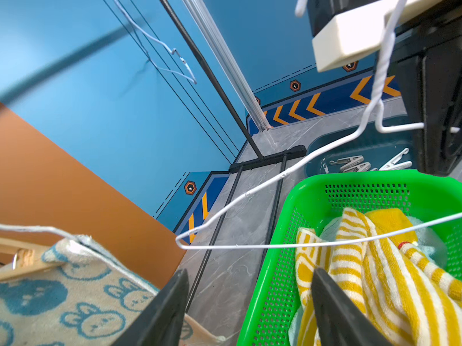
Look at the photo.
To get the tool pointing straight at the striped towel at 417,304, which way do I go and by how much? In cm, please. A rough figure will do.
right by 15 centimeters, then down by 9 centimeters
Must the end effector translate rightward to align with the cloth at 77,303? Write 1 for yes and 0 for no.
0
How much more forward travel do the fingers need to be level with the cloth at 77,303? In cm, please. A rough figure will do.
6 centimeters
How far ahead along the tool axis is the striped towel from the TCP? In cm, please. A rough figure will do.
4 centimeters
